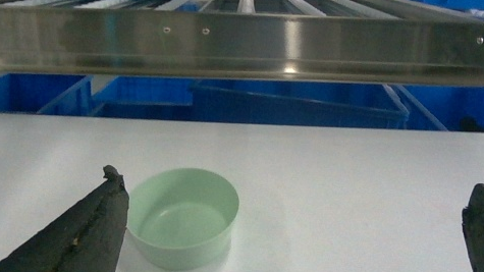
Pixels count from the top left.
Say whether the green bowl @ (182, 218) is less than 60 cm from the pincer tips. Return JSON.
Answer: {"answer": true}
